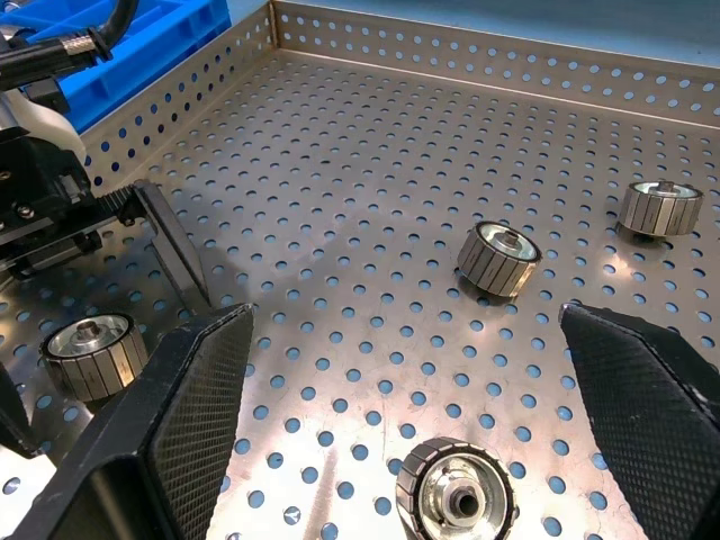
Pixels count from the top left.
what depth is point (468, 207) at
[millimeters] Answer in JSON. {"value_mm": 274}
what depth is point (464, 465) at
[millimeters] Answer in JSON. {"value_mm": 155}
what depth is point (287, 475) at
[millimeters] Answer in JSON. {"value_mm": 175}
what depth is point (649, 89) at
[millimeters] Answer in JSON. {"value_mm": 329}
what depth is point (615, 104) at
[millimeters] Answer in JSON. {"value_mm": 343}
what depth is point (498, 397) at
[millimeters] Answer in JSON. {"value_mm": 198}
